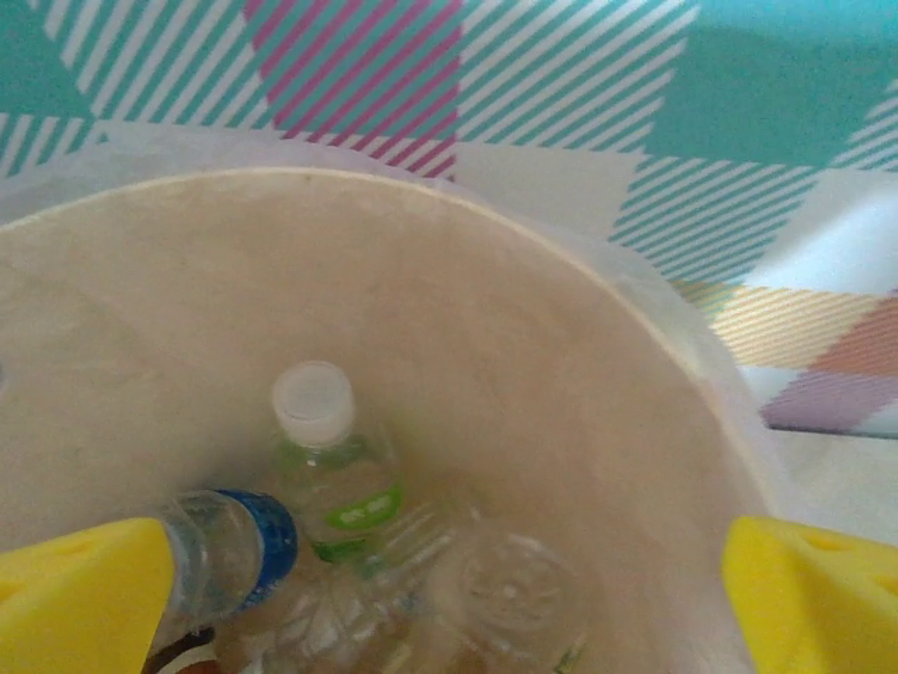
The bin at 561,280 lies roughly 3.5 in from the fingertips.
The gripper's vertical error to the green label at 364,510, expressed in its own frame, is 4.8 in down.
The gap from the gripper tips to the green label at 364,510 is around 7.4 in.
